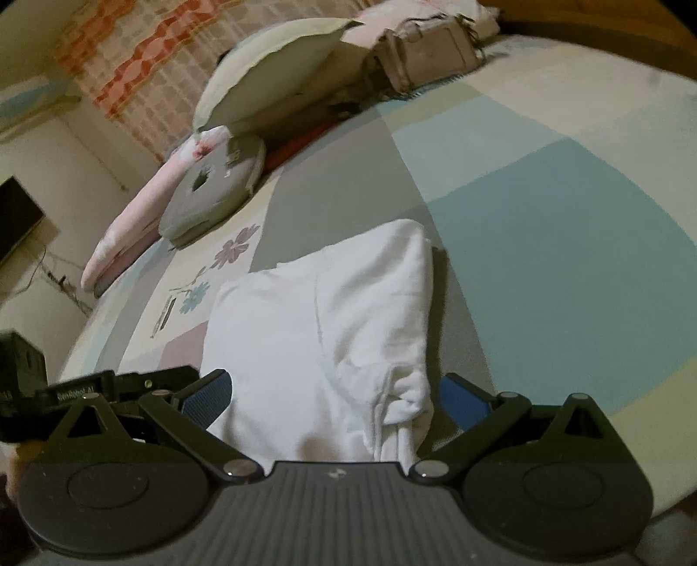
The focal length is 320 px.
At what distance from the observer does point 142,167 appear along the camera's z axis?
2.430 meters

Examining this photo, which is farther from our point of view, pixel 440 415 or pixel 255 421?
pixel 255 421

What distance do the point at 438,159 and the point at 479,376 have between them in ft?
0.891

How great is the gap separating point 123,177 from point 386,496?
315.5 cm

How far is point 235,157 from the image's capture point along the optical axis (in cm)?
69.2

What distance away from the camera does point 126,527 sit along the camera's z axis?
0.034m

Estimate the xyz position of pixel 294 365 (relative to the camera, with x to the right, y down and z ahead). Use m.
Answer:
(-0.031, 0.048, 0.229)

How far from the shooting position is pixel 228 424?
9.08 inches

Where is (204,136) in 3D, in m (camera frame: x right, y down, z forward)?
(-0.384, -0.471, 0.804)

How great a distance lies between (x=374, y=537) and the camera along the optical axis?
40 mm

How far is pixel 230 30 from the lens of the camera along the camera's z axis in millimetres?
1684

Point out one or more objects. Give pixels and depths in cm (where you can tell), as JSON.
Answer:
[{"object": "bed", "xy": [566, 261], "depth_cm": 17.5}, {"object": "white garment", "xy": [323, 340]}]

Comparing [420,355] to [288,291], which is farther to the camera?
[288,291]

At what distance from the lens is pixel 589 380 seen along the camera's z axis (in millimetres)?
129

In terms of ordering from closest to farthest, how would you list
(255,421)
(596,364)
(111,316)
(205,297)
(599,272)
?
(596,364), (599,272), (255,421), (205,297), (111,316)

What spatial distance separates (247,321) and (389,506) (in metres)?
0.255

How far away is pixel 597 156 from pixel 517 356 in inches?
8.36

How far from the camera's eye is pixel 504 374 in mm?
163
